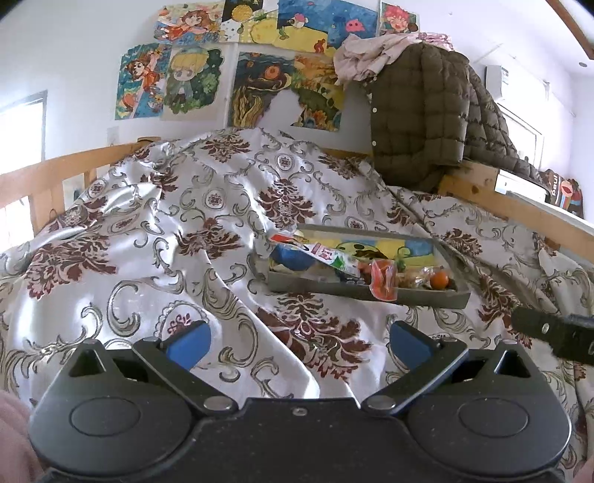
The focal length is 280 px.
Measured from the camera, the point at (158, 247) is forty-one centimetres away.
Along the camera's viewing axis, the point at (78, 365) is six centimetres out.
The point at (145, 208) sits forty-eight centimetres from the camera.
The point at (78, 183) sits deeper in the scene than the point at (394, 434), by ninety-five centimetres.
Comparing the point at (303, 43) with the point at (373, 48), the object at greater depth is the point at (303, 43).
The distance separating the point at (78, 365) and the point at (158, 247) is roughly thirty-nine centimetres.
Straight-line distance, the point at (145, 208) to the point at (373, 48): one hundred two centimetres.
